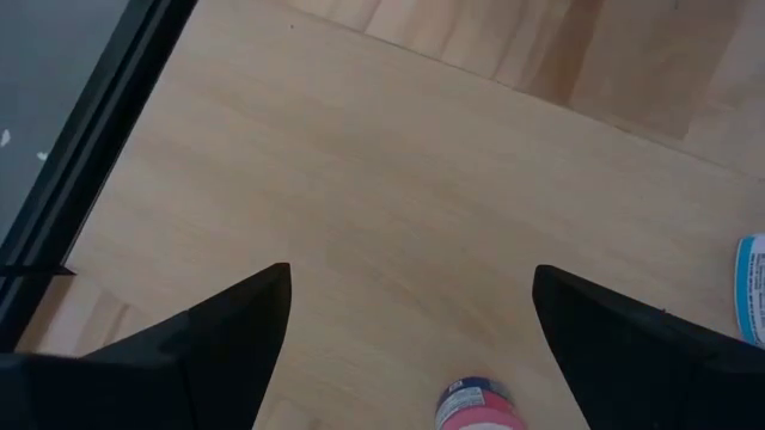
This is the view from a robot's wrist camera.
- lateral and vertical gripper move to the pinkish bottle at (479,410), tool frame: right: 2.4 centimetres and down: 5.7 centimetres
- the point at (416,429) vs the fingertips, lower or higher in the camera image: lower
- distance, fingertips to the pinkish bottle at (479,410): 6.3 centimetres
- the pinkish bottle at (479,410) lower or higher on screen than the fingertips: lower
